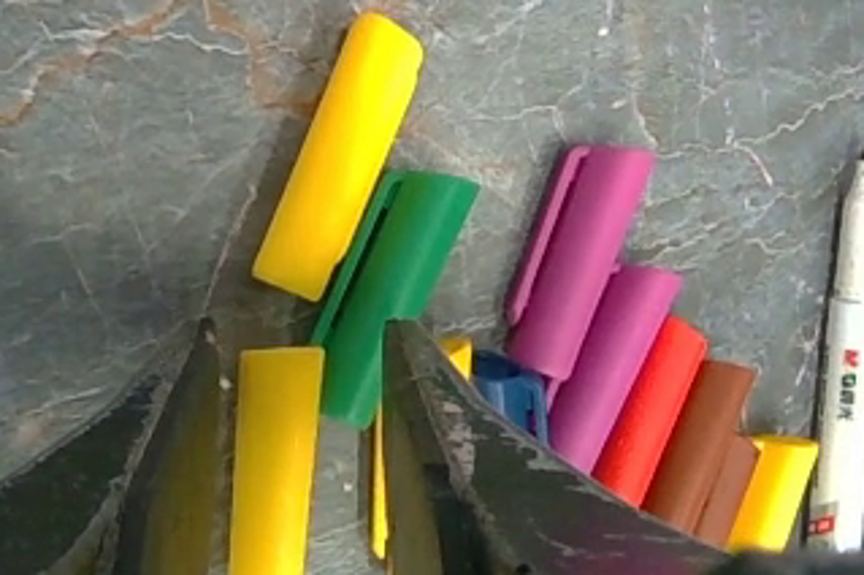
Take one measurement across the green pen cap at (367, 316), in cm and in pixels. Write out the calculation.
Actual size ~ 3.9 cm
Edges: (323, 408), (435, 174)
Size in pixels = sqrt((435 - 323)**2 + (408 - 174)**2) = 259 px
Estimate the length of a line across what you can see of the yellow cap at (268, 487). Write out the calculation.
Actual size ~ 1.1 cm
Edges: (233, 485), (309, 491)
Size in pixels = sqrt((309 - 233)**2 + (491 - 485)**2) = 76 px
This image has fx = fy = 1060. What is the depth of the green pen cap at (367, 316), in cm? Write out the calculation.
Distance = focal length * actual size / size in pixels = 1060 * 3.9 / 259 = 16.0 cm
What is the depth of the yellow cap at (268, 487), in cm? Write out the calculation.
Distance = focal length * actual size / size in pixels = 1060 * 1.1 / 76 = 15.3 cm
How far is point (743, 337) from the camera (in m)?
0.211
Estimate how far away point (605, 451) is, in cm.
18.8
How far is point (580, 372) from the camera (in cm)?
18.2
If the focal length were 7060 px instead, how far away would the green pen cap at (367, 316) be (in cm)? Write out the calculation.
Distance = focal length * actual size / size in pixels = 7060 * 3.9 / 259 = 106.3 cm
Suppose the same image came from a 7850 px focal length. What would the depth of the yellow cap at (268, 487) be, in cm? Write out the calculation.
Distance = focal length * actual size / size in pixels = 7850 * 1.1 / 76 = 113.6 cm
